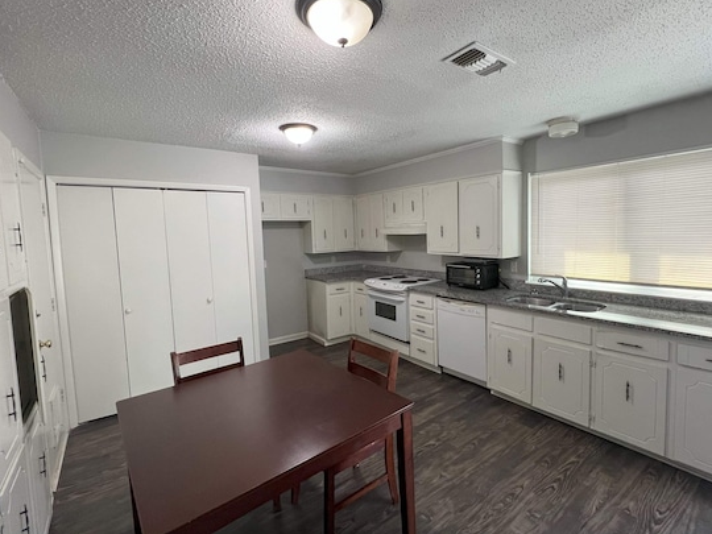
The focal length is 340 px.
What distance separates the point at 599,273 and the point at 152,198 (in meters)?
4.09

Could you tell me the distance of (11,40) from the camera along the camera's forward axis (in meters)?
1.51

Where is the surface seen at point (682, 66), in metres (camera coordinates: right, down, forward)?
(1.81, -1.11, 1.76)

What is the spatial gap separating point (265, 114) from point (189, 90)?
545 mm

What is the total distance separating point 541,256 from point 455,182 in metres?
1.18

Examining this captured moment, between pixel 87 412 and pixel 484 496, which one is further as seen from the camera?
pixel 87 412

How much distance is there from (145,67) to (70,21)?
0.39 meters

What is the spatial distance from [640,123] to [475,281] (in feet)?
6.18

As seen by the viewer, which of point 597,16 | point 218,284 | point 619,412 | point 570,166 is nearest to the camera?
point 597,16

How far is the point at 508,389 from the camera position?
2992 millimetres

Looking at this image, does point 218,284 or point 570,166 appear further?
point 218,284

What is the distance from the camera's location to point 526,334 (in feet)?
9.17

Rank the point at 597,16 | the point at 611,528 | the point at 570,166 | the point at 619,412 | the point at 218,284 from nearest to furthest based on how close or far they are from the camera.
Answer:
1. the point at 597,16
2. the point at 611,528
3. the point at 619,412
4. the point at 570,166
5. the point at 218,284

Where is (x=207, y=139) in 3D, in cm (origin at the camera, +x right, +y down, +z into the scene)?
(-131, -115, 312)

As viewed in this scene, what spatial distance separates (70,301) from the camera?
2983mm

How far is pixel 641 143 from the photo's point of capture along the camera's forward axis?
2516 mm

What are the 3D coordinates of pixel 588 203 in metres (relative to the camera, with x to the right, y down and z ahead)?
(2.10, -0.57, 2.95)

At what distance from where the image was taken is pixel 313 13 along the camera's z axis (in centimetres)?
123

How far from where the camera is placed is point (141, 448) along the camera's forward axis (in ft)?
4.53

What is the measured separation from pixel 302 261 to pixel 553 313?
138 inches

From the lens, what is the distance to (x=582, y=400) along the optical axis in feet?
8.09

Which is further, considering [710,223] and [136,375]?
[136,375]

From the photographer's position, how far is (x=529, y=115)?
2.56 m
